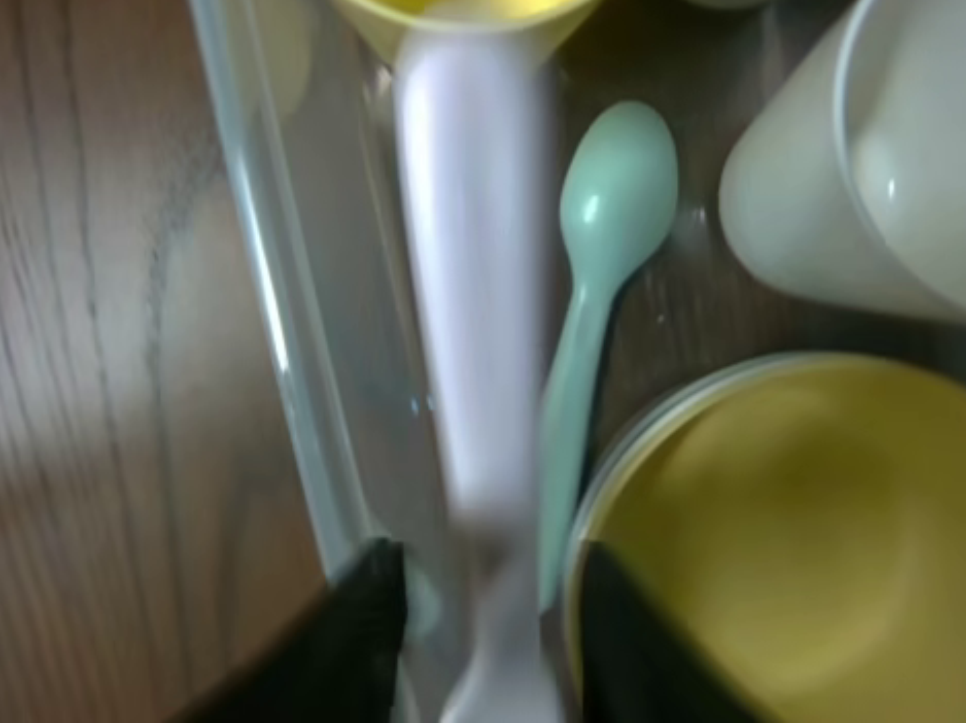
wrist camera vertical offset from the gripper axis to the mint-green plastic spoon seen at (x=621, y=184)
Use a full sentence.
The TCP, moving up or down in the tool frame to center on the mint-green plastic spoon seen at (x=621, y=184), needs to go 1.4in up.
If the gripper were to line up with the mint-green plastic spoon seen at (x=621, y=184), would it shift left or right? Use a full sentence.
For alignment with the mint-green plastic spoon seen at (x=621, y=184), the direction of travel is right.
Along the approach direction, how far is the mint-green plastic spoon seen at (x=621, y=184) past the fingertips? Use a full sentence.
The gripper's remaining advance to be level with the mint-green plastic spoon seen at (x=621, y=184) is 4.9in.
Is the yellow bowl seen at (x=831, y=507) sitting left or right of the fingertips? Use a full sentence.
To center on the yellow bowl seen at (x=831, y=507), the arm must translate right.
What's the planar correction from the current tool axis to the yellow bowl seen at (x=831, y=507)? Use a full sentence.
To center the yellow bowl seen at (x=831, y=507) on the tool axis, the gripper moves 4.0in right and 2.1in down.
